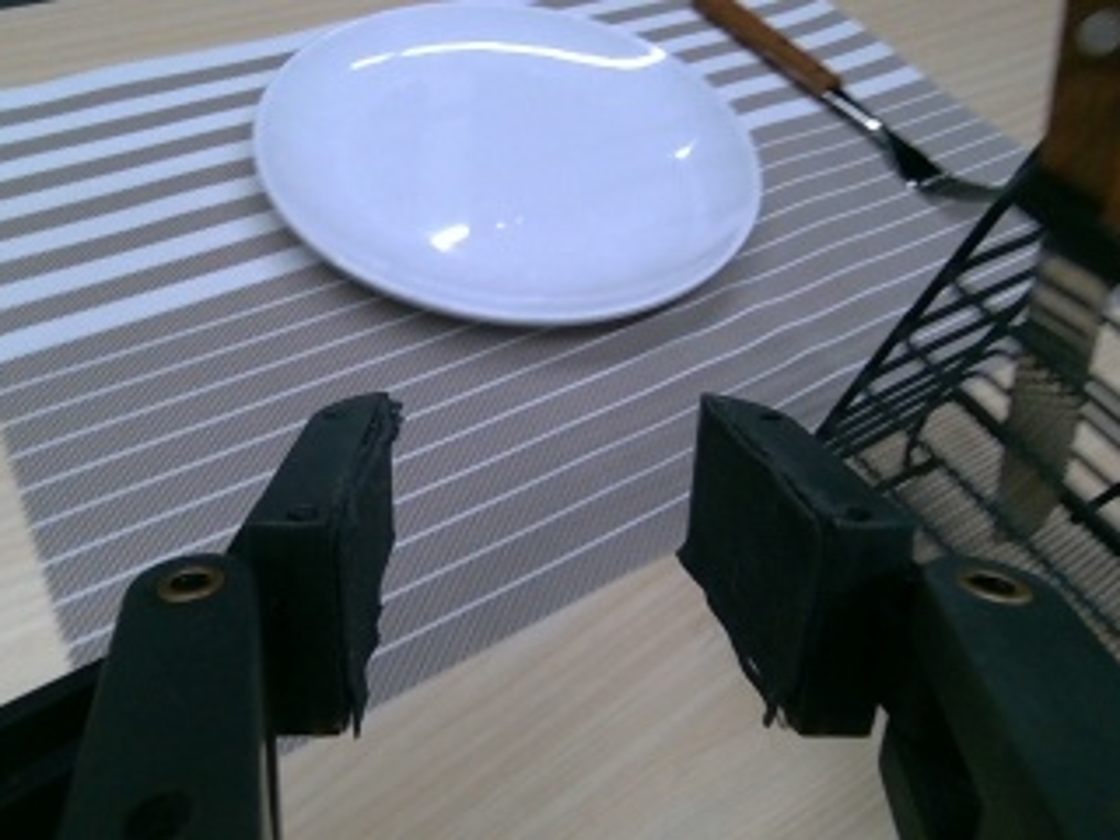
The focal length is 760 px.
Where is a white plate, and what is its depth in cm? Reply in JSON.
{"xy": [505, 162], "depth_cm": 31.2}
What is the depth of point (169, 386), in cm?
24.1
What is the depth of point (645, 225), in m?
0.297
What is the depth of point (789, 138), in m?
0.348
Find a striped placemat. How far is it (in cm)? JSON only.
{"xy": [169, 330], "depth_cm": 25.3}
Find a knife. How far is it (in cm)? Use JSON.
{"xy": [1083, 145], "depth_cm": 11.6}
